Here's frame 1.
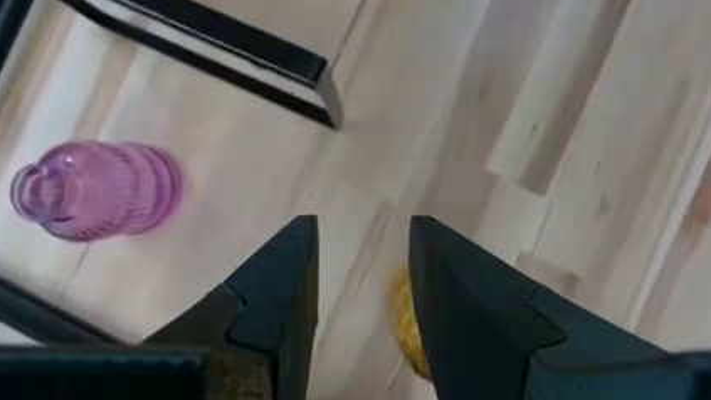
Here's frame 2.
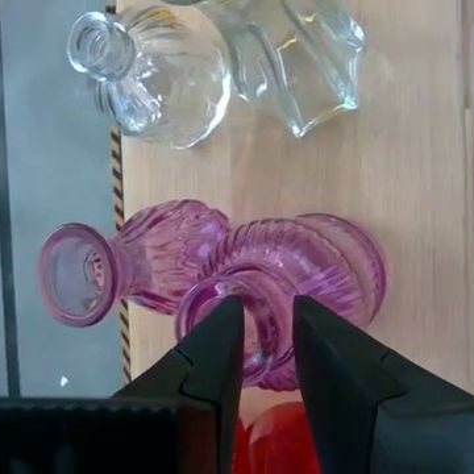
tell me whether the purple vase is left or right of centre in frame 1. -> Left
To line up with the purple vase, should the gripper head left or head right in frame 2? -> Left
